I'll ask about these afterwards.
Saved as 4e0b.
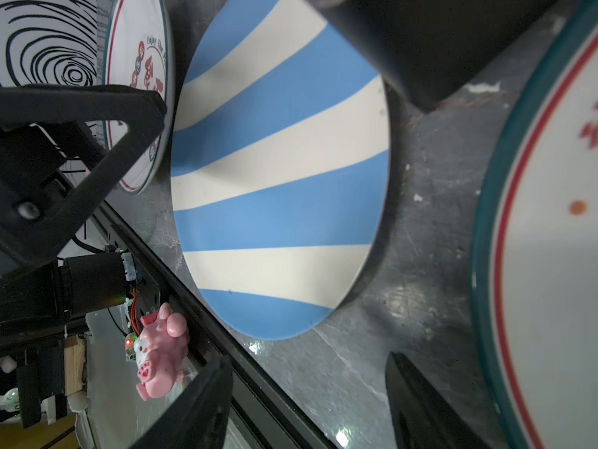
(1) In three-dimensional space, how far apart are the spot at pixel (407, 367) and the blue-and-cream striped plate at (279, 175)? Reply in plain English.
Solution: The real-world distance between the spot at pixel (407, 367) and the blue-and-cream striped plate at (279, 175) is approximately 112 millimetres.
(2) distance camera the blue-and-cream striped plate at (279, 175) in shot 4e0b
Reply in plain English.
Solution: From where the picture was taken, the blue-and-cream striped plate at (279, 175) in shot 4e0b is about 153 millimetres away.
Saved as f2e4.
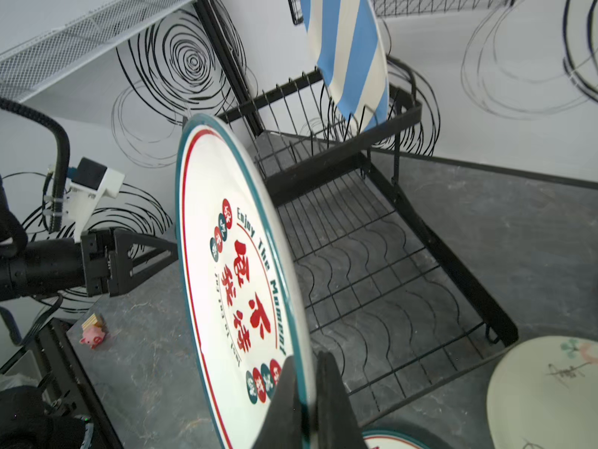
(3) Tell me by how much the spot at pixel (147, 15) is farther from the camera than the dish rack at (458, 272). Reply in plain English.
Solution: The depth gap between the dish rack at (458, 272) and the farther spot at pixel (147, 15) is 206 millimetres.
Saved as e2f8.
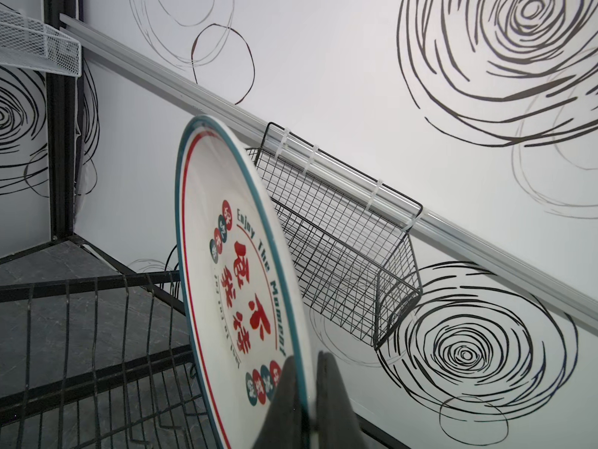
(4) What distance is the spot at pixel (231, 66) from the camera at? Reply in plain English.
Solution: The spot at pixel (231, 66) lies at roughly 419 millimetres from the camera.
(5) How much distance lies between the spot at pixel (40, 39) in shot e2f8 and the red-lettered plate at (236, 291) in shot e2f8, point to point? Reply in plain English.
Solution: As the crow flies, the spot at pixel (40, 39) in shot e2f8 to the red-lettered plate at (236, 291) in shot e2f8 is 571 millimetres.
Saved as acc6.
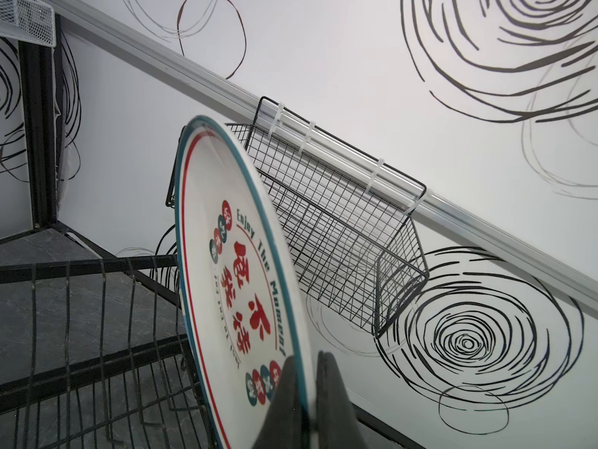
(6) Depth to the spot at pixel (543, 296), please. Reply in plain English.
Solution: The depth of the spot at pixel (543, 296) is 369 millimetres.
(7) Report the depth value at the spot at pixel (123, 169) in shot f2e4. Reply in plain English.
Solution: Measured from the camera, the spot at pixel (123, 169) in shot f2e4 is 634 millimetres away.
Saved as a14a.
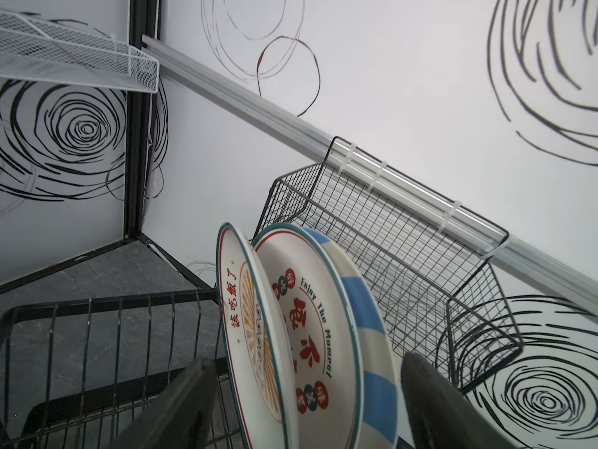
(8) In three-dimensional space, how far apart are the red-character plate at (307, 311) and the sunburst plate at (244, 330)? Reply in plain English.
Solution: The direct distance between the red-character plate at (307, 311) and the sunburst plate at (244, 330) works out to 85 millimetres.
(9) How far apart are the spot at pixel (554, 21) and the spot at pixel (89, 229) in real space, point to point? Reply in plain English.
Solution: The distance from the spot at pixel (554, 21) to the spot at pixel (89, 229) is 858 millimetres.
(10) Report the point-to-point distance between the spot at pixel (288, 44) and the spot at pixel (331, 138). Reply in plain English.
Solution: Straight-line distance, the spot at pixel (288, 44) to the spot at pixel (331, 138): 161 millimetres.
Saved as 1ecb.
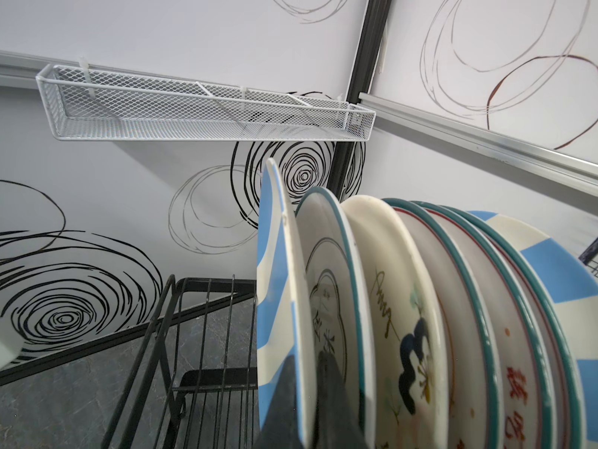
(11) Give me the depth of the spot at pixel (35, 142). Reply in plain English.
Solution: From the viewpoint of this photo, the spot at pixel (35, 142) is 324 millimetres away.
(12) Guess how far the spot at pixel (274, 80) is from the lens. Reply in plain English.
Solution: The range from the camera to the spot at pixel (274, 80) is 435 millimetres.
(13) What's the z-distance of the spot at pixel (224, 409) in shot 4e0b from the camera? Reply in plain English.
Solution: Relative to the camera, the spot at pixel (224, 409) in shot 4e0b sits at a depth of 88 millimetres.
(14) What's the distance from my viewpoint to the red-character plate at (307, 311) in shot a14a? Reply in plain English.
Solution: The red-character plate at (307, 311) in shot a14a appears at a camera distance of 197 millimetres.
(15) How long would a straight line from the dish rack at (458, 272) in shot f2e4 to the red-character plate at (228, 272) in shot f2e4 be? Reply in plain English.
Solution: The straight-line distance between the dish rack at (458, 272) in shot f2e4 and the red-character plate at (228, 272) in shot f2e4 is 322 millimetres.
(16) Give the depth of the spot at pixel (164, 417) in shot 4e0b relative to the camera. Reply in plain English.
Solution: The depth of the spot at pixel (164, 417) in shot 4e0b is 66 millimetres.
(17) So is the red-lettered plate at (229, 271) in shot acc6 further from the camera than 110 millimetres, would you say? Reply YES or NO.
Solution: YES
